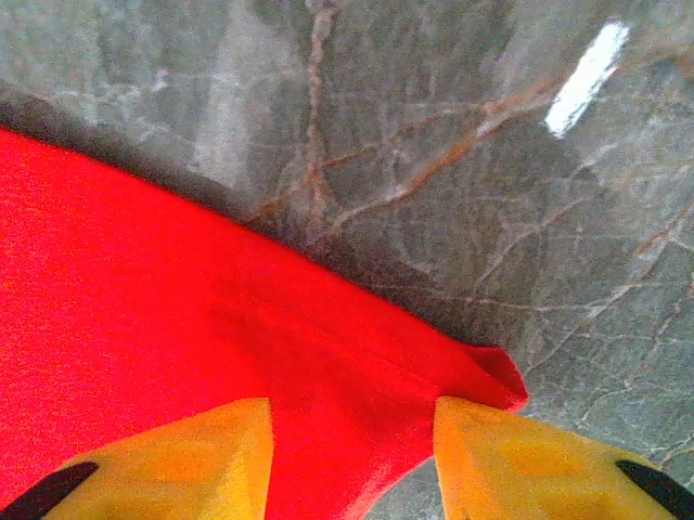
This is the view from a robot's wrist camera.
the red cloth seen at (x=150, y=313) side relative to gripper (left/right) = left
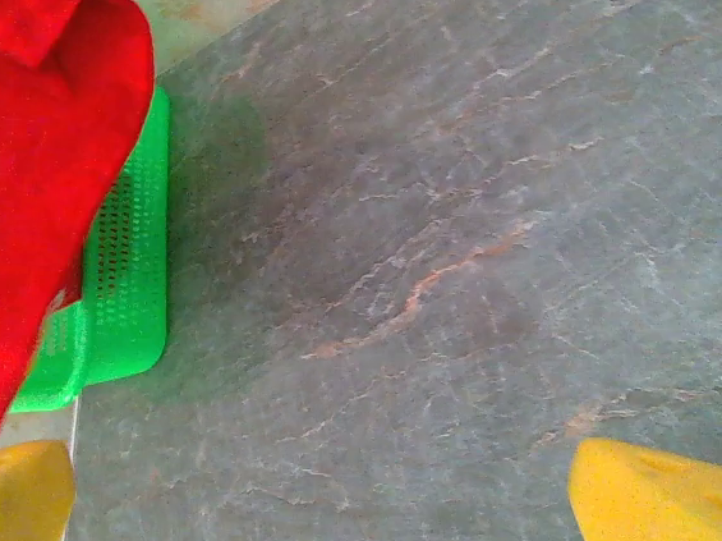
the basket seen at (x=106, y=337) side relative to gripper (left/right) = left
